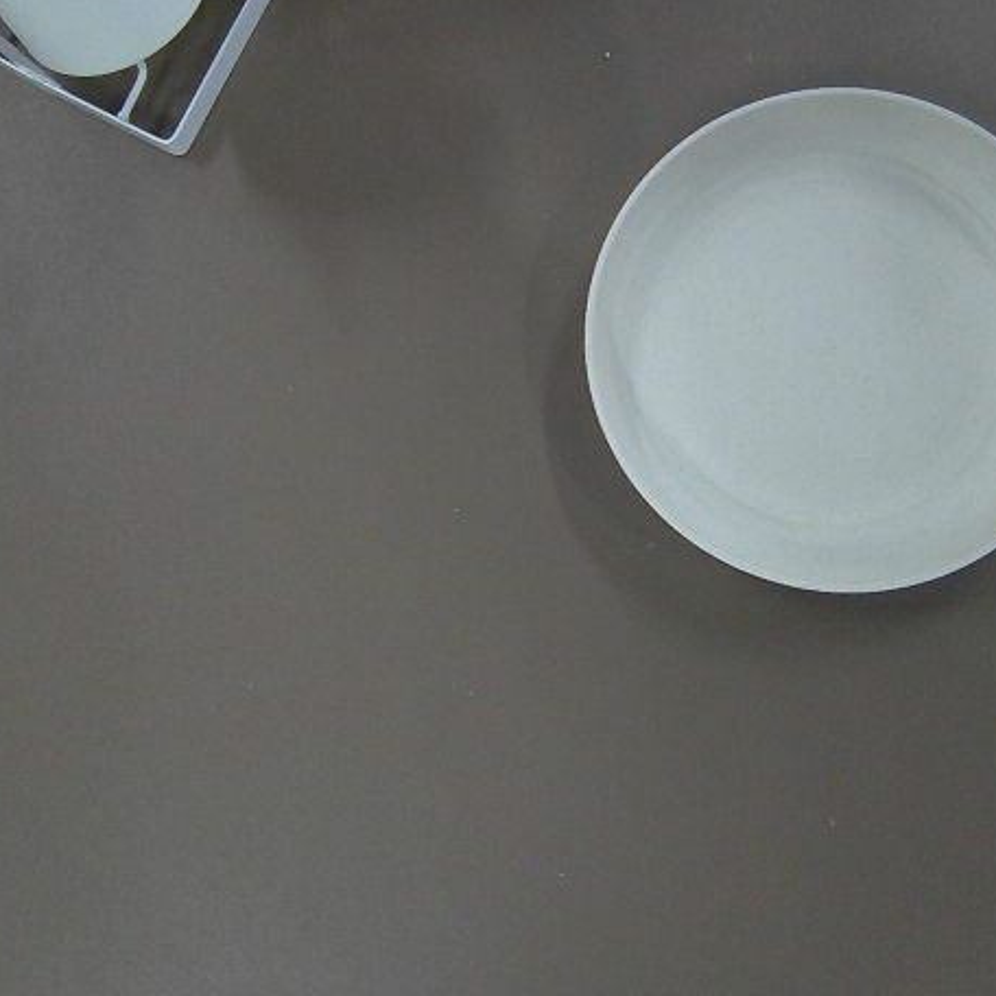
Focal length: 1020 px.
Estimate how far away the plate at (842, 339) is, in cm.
40.6
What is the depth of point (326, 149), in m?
0.44
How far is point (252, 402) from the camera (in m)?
0.43
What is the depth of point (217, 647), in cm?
42.6
